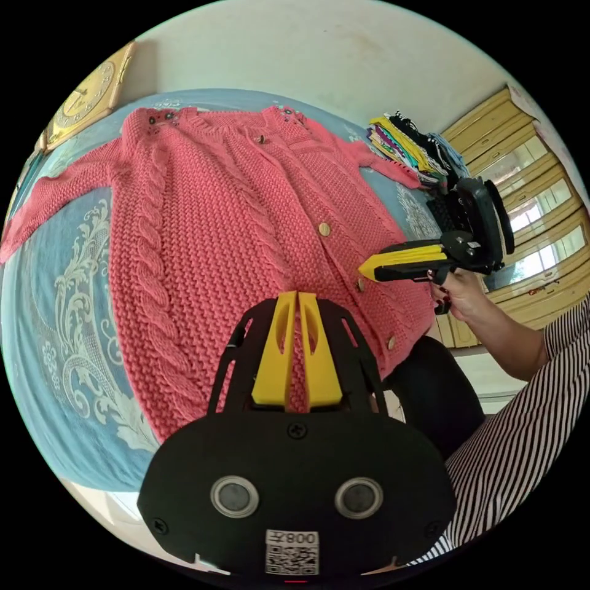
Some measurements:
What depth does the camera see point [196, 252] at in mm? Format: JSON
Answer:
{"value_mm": 151}
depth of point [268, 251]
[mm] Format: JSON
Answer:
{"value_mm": 181}
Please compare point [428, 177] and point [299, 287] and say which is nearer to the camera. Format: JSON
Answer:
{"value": "point [299, 287]"}
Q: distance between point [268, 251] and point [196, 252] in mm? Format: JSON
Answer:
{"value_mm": 75}
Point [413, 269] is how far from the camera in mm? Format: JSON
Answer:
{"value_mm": 160}
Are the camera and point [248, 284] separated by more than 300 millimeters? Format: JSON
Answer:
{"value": false}
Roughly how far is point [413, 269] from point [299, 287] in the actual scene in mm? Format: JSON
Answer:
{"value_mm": 128}
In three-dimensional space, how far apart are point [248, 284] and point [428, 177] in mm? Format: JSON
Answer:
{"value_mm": 880}
